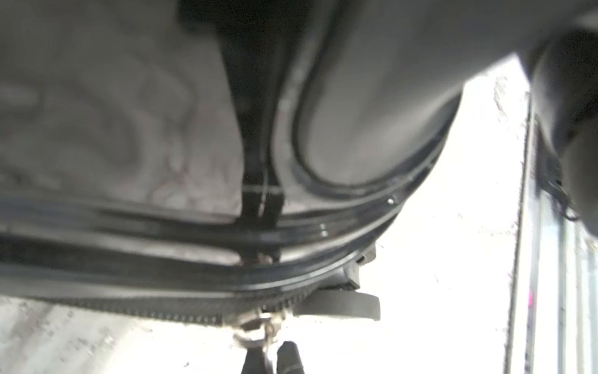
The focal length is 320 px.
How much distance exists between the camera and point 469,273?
298 millimetres

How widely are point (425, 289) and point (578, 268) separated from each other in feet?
0.63

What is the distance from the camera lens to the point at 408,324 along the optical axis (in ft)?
0.84

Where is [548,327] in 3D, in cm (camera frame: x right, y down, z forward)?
(21.1, 11.1, 30.9)

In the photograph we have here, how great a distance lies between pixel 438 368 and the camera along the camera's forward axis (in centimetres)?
25.2

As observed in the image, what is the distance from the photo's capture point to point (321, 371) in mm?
216

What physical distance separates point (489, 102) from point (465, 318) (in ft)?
0.83

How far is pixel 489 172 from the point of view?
36.1 cm

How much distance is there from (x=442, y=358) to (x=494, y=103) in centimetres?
29.6

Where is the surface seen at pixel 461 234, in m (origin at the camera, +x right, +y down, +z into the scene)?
(0.144, 0.039, 0.313)

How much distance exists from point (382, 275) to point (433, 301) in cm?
4.7

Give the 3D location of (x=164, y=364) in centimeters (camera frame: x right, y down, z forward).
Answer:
(-7.8, 9.5, 18.2)

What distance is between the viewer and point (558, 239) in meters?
0.36

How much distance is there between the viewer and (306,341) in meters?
0.22

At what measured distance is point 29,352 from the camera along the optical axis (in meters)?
0.16

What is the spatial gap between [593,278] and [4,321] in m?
0.49

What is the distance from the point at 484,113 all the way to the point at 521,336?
0.23 metres

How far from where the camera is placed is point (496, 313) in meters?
0.29
